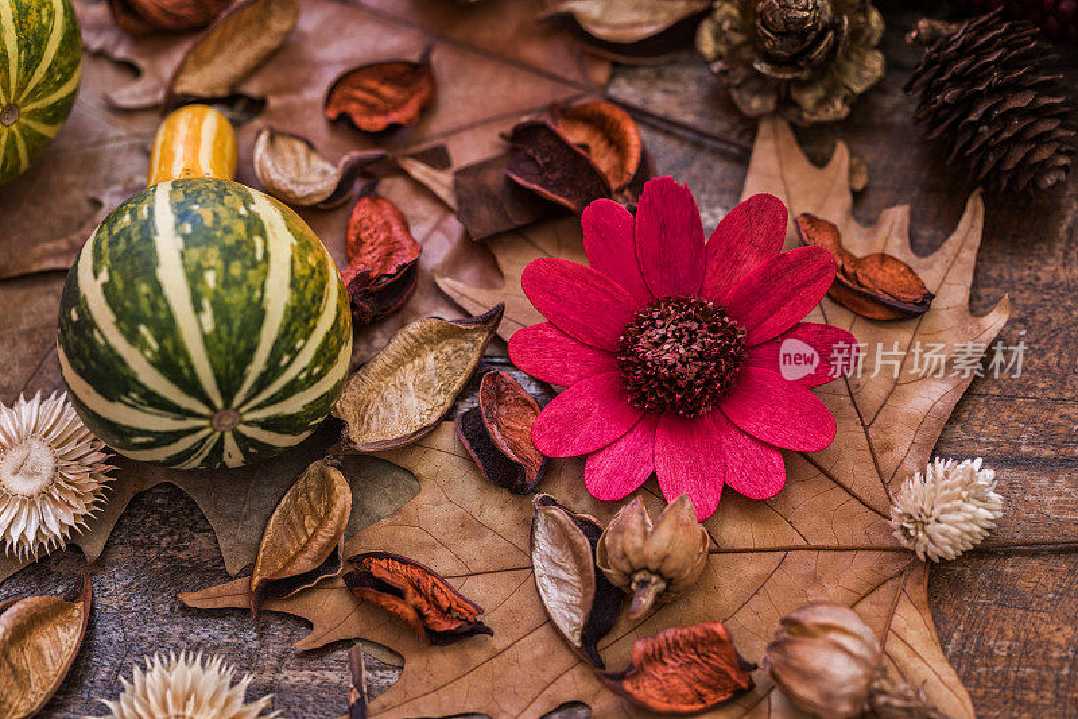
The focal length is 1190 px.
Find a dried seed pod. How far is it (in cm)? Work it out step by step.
Position in the image: (413, 382)
Edges: (340, 448), (503, 305)
Apparent span = sqrt((503 - 340)^2 + (448 - 305)^2) = 217 px
Actual span ≈ 5.8 cm
Distance from the camera = focal length * actual span / apparent span = 1190 * 5.8 / 217 = 31.8 cm
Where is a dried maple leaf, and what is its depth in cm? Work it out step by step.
Position in the image: (744, 530)
Edges: (299, 645), (1007, 314)
Apparent span = sqrt((1007 - 299)^2 + (645 - 314)^2) = 782 px
Actual span ≈ 19.7 cm
Distance from the camera = focal length * actual span / apparent span = 1190 * 19.7 / 782 = 30.0 cm
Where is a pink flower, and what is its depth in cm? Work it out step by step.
Position in the image: (682, 350)
Edges: (515, 336), (852, 363)
Apparent span = sqrt((852 - 515)^2 + (363 - 336)^2) = 338 px
Actual span ≈ 8.8 cm
Distance from the camera = focal length * actual span / apparent span = 1190 * 8.8 / 338 = 31.0 cm
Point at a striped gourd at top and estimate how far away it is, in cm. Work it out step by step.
Position in the image: (204, 327)
Edges: (61, 332), (349, 321)
Apparent span = sqrt((349 - 61)^2 + (332 - 321)^2) = 288 px
Actual span ≈ 6.8 cm
Distance from the camera = focal length * actual span / apparent span = 1190 * 6.8 / 288 = 28.1 cm
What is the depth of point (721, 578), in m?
0.297
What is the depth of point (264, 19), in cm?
36.5
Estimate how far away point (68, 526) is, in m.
0.310
